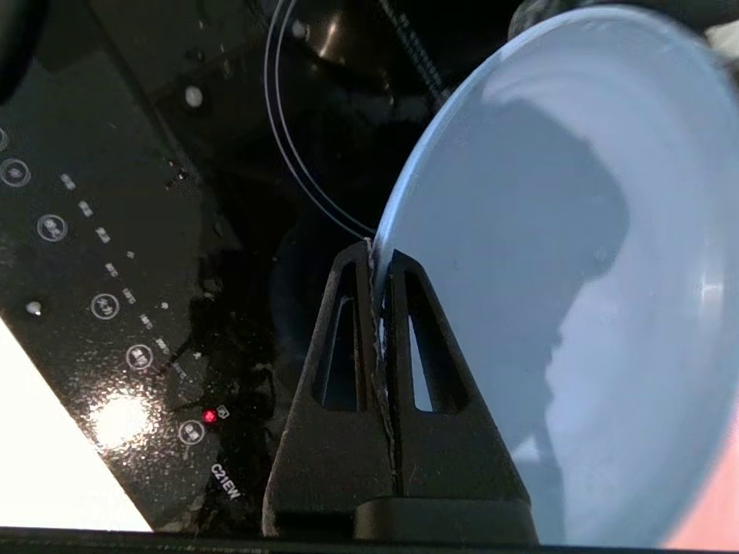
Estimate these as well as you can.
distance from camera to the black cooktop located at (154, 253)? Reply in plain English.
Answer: The black cooktop located at (154, 253) lies at roughly 24.2 centimetres from the camera.
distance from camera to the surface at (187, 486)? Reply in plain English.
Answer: The surface at (187, 486) lies at roughly 24.4 centimetres from the camera.
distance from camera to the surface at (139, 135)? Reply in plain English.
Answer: The surface at (139, 135) lies at roughly 24.1 centimetres from the camera.
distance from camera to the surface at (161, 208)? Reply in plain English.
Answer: The surface at (161, 208) lies at roughly 24.4 centimetres from the camera.
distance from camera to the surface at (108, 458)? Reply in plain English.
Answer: The surface at (108, 458) lies at roughly 23.4 centimetres from the camera.
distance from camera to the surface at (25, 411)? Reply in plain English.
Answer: The surface at (25, 411) lies at roughly 22.5 centimetres from the camera.
